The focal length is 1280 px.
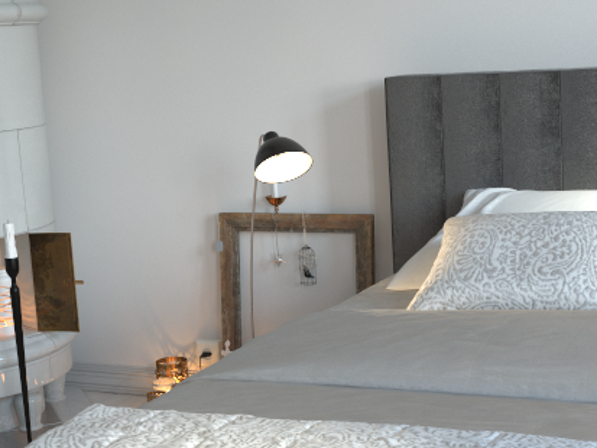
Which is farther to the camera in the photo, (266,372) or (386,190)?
(386,190)

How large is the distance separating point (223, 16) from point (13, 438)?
1463mm

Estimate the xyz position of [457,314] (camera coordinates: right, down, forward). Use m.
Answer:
(0.33, 0.19, 2.65)

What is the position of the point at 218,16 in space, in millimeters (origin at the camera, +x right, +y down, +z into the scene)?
(-249, -648, 4023)

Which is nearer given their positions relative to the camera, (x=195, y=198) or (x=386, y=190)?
(x=386, y=190)

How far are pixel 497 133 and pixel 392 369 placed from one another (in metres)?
1.33

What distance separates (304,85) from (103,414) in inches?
78.3

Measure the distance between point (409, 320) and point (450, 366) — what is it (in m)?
0.33

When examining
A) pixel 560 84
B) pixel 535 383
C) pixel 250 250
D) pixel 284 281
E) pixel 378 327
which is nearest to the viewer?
pixel 535 383

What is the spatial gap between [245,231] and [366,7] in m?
0.82

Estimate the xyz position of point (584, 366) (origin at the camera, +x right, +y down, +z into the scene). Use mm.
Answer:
(501, 249, 2240)

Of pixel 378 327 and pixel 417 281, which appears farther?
pixel 417 281

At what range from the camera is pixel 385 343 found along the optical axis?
2.47 m

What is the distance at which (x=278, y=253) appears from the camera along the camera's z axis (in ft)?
13.2

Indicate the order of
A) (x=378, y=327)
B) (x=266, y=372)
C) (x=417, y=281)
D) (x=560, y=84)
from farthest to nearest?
1. (x=560, y=84)
2. (x=417, y=281)
3. (x=378, y=327)
4. (x=266, y=372)

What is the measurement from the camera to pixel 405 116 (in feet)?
11.9

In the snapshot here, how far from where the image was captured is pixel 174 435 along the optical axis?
1.98 meters

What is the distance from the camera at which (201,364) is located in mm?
4220

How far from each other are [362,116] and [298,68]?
25 centimetres

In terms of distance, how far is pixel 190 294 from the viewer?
4240mm

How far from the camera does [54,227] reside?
4117mm

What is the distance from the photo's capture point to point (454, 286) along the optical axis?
287 cm

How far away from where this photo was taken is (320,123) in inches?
155
